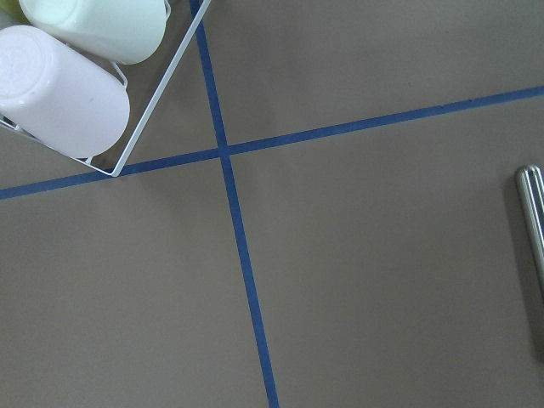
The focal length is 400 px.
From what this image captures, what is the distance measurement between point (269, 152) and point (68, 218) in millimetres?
211

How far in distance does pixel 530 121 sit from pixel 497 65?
68mm

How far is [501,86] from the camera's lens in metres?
0.418

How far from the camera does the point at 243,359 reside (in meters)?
0.389

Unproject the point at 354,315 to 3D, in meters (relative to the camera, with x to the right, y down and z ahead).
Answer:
(0.083, 0.110, 0.396)

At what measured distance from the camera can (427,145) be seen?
411mm

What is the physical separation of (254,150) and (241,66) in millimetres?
88

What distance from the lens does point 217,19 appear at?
0.413 metres

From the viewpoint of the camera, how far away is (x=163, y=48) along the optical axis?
1.333ft

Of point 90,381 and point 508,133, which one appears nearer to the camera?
point 90,381

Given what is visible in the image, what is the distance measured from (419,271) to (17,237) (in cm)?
40.3

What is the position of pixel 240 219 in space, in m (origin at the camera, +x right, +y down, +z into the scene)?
(-0.032, 0.014, 0.399)

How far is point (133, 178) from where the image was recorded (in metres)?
0.398

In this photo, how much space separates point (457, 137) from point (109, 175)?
1.179ft

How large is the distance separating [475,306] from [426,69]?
25.1 cm

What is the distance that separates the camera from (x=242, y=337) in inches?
15.38

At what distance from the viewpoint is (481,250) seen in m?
0.405

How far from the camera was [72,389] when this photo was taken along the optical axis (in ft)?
1.251

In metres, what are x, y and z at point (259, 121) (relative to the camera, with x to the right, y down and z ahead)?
(-0.013, -0.087, 0.407)
